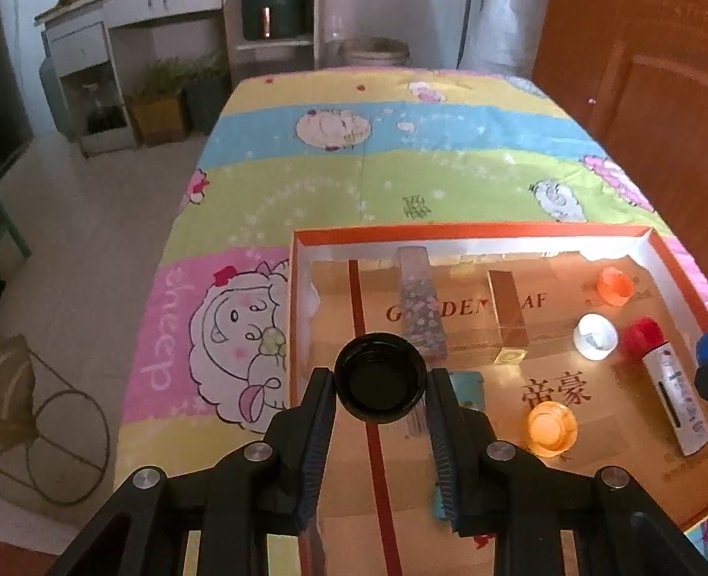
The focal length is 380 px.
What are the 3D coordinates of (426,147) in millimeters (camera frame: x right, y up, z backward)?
(73, 146, -368)

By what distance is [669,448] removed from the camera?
0.523 ft

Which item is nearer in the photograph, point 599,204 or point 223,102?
point 599,204

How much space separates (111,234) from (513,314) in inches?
50.69

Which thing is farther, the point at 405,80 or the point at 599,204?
the point at 405,80

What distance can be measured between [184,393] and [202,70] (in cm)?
156.4

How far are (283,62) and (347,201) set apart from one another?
1273 mm

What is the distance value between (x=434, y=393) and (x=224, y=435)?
13.5cm

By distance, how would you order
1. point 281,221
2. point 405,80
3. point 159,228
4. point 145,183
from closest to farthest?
point 281,221
point 405,80
point 159,228
point 145,183

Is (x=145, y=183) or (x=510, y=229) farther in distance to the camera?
(x=145, y=183)

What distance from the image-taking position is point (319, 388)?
0.106 metres

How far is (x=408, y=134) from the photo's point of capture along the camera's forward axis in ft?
1.265

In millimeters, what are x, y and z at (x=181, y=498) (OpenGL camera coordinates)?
(-37, -44, -65)

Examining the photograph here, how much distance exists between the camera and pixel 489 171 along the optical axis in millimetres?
344

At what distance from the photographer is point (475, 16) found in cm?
136.4

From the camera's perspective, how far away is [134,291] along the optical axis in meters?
0.942

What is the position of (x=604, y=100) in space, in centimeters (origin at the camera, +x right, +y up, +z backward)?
(42.7, 32.6, -48.9)

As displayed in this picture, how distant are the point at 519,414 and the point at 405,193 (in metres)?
0.204

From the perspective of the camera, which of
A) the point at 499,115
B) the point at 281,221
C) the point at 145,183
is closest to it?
the point at 281,221

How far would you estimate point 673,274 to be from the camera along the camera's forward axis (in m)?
0.229

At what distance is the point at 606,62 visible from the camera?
44.9 centimetres

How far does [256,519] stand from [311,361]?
15.6cm

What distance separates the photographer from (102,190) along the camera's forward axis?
1.249 meters
